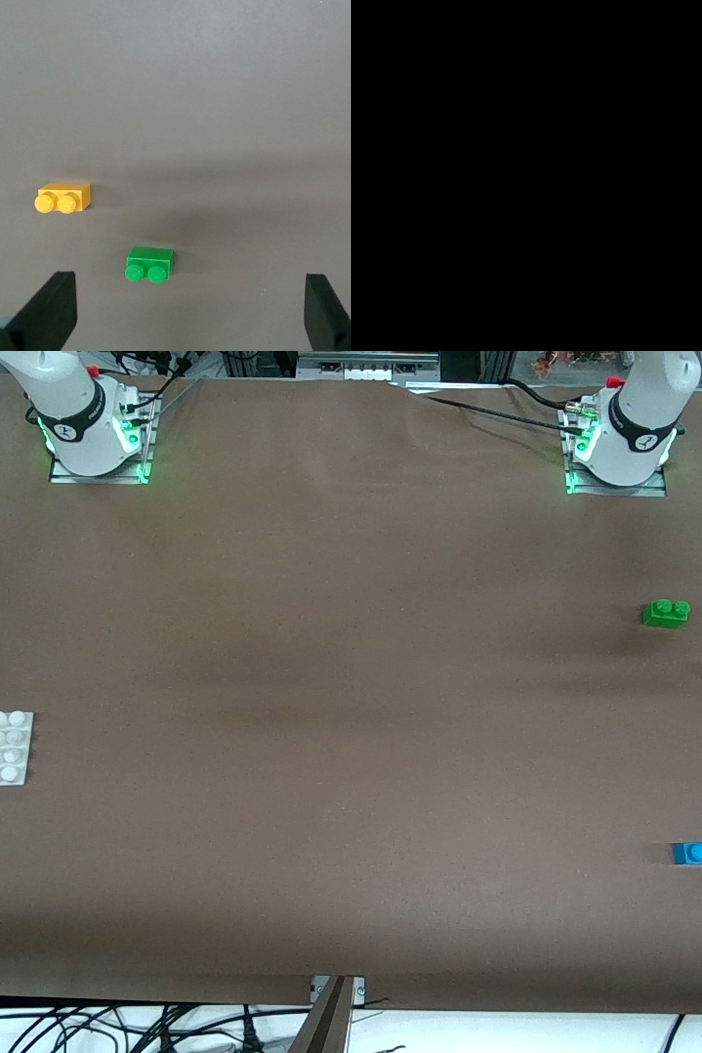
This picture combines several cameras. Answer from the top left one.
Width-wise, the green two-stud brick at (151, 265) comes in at 0.065 metres.
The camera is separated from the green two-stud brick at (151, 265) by 0.553 metres.
